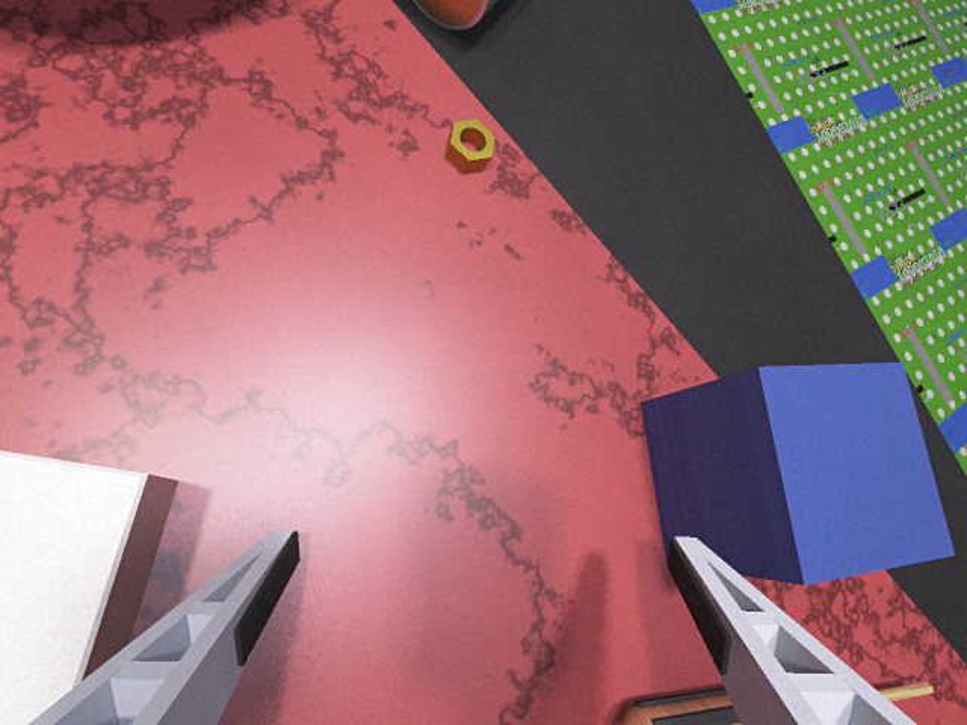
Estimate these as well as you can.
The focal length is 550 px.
fingertips to the block at (798,472) under 130 millimetres? Answer in JSON.

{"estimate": true}

How far is the nut at (470,136) laterally from where the fingertips are? Give it in mm. Roughly is fine. Answer in JSON. Positive means right.

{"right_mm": -5}

what's the side-to-side gap from the fingers to point (464,160)
Give it in mm. Roughly is fine. Answer in JSON. Positive means right.

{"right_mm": -6}

